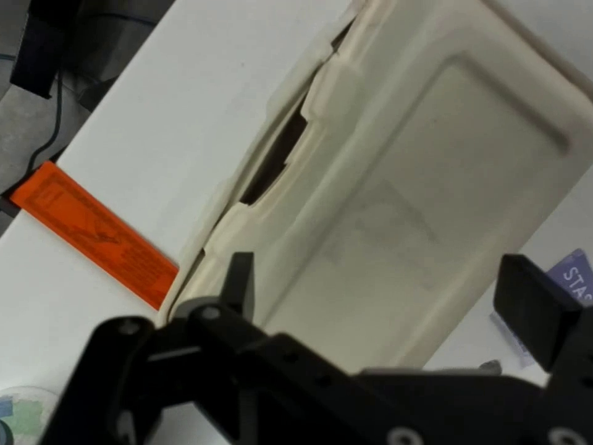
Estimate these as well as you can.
> Need depth of the surface at x=451, y=180 from the camera.
19.3cm
> Give the pixel coordinates of a carton box. Don't guess: give "can't see it" if it isn't shown.
x=416, y=186
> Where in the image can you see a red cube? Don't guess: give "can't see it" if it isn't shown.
can't see it
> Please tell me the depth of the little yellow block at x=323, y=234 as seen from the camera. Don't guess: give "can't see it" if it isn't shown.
can't see it
